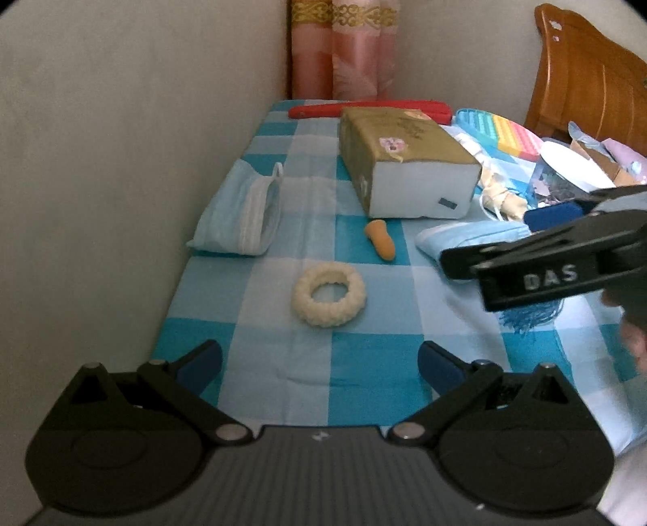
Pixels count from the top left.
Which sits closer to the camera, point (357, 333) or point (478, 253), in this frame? Point (478, 253).
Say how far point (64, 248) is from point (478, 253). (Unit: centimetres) 18.9 cm.
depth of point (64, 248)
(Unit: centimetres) 8.6 cm.
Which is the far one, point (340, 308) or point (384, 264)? Point (384, 264).
